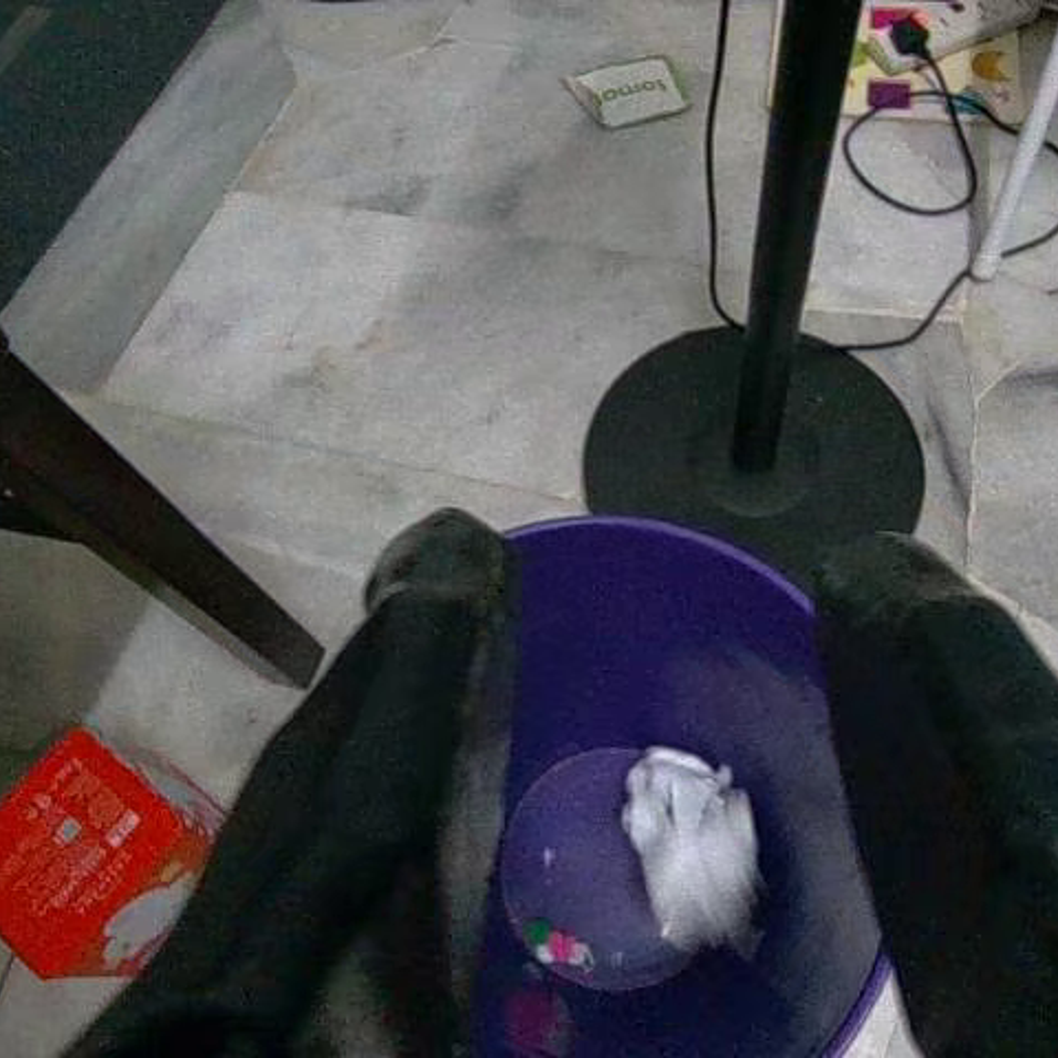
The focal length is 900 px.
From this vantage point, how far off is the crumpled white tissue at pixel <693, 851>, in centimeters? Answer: 60.7cm
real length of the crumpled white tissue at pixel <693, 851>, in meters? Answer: 0.124m
